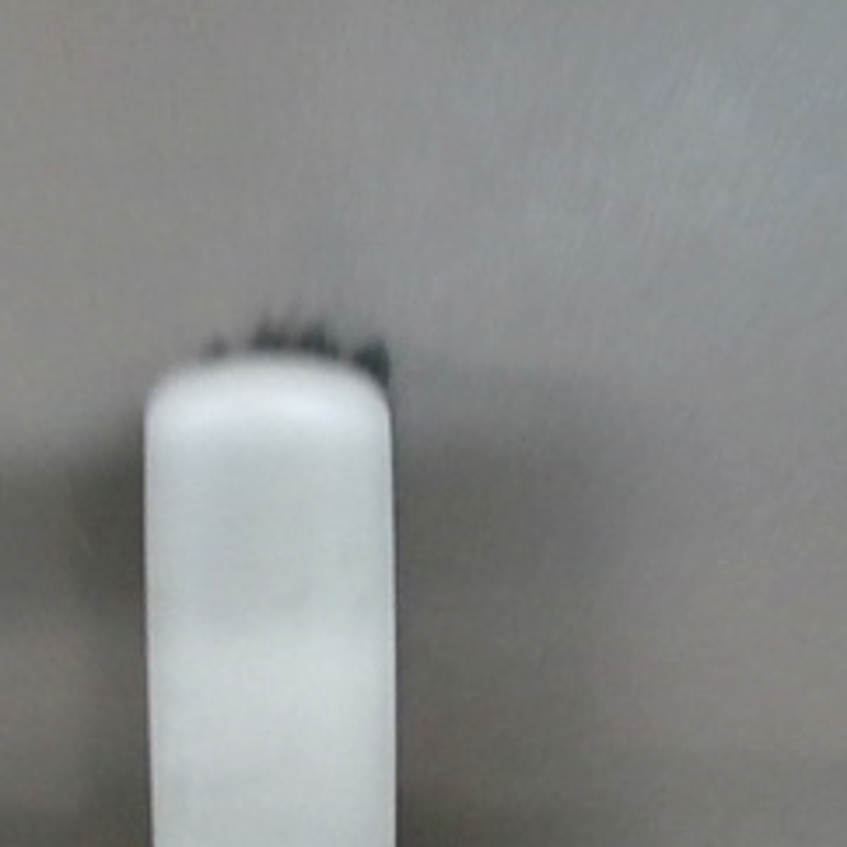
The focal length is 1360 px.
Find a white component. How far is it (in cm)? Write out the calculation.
Position in the image: (267, 446)
Edge pixels: (155, 846), (393, 846)
Apparent size = 393 - 155 = 238 px
Real size: about 3.9 cm
Depth = focal length * real size / apparent size = 1360 * 3.9 / 238 = 22.3 cm
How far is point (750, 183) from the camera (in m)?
0.244
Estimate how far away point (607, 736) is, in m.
0.257
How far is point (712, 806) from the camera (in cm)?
25.8
